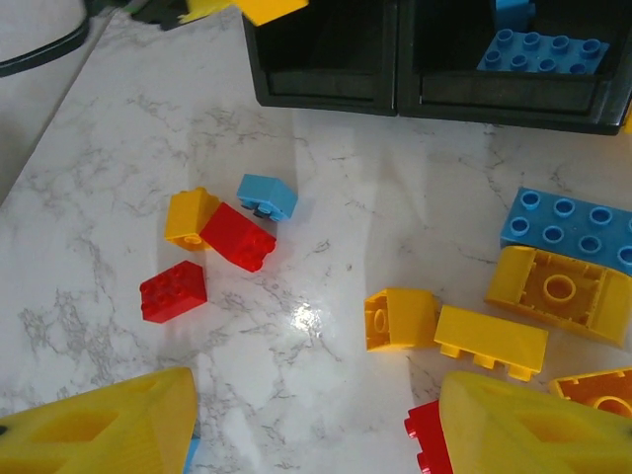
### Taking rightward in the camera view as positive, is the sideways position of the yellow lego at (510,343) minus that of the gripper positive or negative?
Positive.

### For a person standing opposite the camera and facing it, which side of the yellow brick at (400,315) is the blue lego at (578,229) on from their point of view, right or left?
Left.

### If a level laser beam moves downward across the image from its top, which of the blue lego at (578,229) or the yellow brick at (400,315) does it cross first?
The blue lego.

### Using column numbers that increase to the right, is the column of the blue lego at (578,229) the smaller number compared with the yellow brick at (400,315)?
No.

